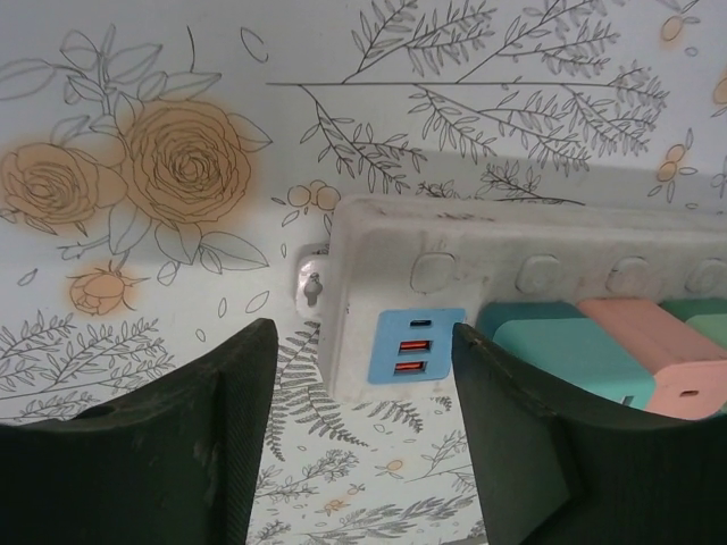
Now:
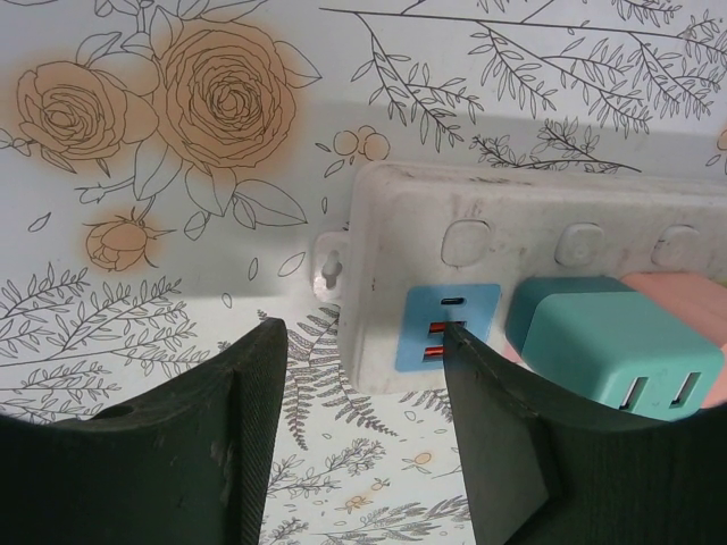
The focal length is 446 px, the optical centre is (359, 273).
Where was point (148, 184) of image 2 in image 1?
[122, 240]
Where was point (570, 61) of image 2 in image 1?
[507, 113]
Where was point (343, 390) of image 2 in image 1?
[314, 407]
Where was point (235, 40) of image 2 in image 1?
[191, 115]
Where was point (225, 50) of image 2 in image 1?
[183, 124]
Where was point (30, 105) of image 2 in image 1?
[13, 180]
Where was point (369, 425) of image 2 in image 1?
[341, 437]
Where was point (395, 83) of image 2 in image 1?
[341, 142]
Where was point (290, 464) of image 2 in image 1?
[269, 474]
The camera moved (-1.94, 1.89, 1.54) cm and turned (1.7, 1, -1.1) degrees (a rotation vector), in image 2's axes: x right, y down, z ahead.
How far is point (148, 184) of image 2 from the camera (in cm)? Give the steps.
In image 1: (122, 240)
Lens distortion: small
Without the rotation = (122, 240) rotated by (-1.7, -1, 1.1) degrees = (113, 248)
Shift in y = 248 - 184 = 64 px
Pixels from centre = 248 - 273 = -25 px
Depth = (focal length · move down - pixels from centre · move ahead) / shift = (446 · 1.89 - (-25) · 1.54) / 64 = (842.94 - (-38.5)) / 64 = 881.44 / 64 = 13.8 cm
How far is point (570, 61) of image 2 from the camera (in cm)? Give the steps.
In image 1: (507, 113)
Lens distortion: small
Without the rotation = (507, 113) rotated by (-1.7, -1, 1.1) degrees = (500, 131)
Shift in x = 500 - 570 = -70 px
Pixels from centre = 500 - 359 = 141 px
Depth = (focal length · move right - pixels from centre · move ahead) / shift = (446 · (-1.94) - 141 · 1.54) / (-70) = (-865.24 - 217.14) / (-70) = -1082.38 / (-70) = 15.5 cm
